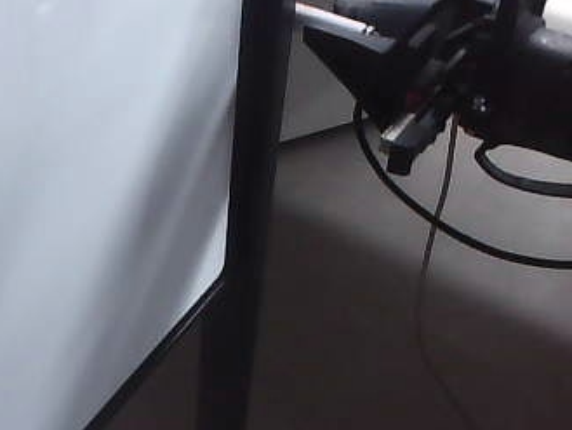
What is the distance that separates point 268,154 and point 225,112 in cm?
5.8

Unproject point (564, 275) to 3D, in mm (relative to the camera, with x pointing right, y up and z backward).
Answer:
(527, -116, -1552)

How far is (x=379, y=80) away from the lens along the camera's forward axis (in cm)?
41.5

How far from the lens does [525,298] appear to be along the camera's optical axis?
1496 mm

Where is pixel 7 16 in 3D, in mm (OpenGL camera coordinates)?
(-91, 65, -253)

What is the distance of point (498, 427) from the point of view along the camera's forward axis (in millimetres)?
1280

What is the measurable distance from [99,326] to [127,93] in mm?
126

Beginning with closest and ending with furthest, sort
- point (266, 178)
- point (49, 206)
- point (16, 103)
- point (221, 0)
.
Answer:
point (16, 103) < point (49, 206) < point (221, 0) < point (266, 178)

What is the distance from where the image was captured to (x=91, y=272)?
1.209ft

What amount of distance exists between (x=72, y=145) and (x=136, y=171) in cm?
6.1

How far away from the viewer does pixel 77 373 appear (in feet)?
1.288

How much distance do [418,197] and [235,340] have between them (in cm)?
112.8

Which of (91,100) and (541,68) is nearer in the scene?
(91,100)

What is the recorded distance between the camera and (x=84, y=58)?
30.0cm

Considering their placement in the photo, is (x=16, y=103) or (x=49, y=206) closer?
(x=16, y=103)

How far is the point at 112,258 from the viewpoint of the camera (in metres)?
0.382

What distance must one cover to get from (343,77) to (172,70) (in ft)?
0.335

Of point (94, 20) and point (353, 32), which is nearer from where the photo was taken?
point (94, 20)

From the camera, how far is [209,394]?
2.132 ft

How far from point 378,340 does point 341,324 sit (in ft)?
0.224

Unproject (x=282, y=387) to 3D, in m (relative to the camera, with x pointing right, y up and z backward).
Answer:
(-0.006, -0.282, -1.297)

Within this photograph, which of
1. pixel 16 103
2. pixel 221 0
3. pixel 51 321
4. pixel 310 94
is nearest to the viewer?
pixel 16 103

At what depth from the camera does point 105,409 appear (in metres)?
0.441
